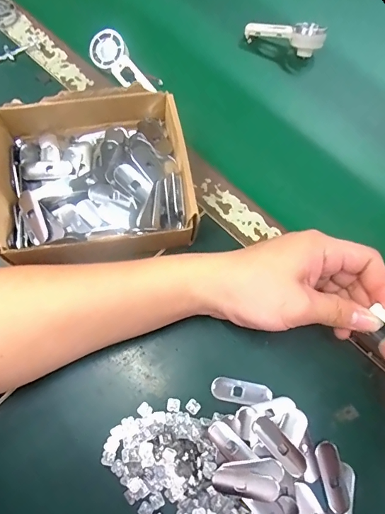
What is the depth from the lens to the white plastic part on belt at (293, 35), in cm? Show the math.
Opposite edges: (244, 38), (326, 38)
Actual span across the view ≈ 9.7 cm
Span in pixels = 326 - 244 = 82 px
Focal length ≈ 390 px
Depth = focal length × actual span / span in pixels = 390 × 9.7 / 82 = 46.1 cm
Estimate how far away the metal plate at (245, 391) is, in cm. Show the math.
Opposite edges: (210, 385), (272, 398)
Actual span across the view ≈ 5.3 cm
Span in pixels = √((272 - 210)² + (398 - 385)²) = 63 px
Depth = focal length × actual span / span in pixels = 390 × 5.3 / 63 = 32.8 cm
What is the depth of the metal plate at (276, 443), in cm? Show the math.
Opposite edges: (255, 420), (304, 473)
Actual span across the view ≈ 5.7 cm
Span in pixels = √((304 - 255)² + (473 - 420)²) = 72 px
Depth = focal length × actual span / span in pixels = 390 × 5.7 / 72 = 30.9 cm
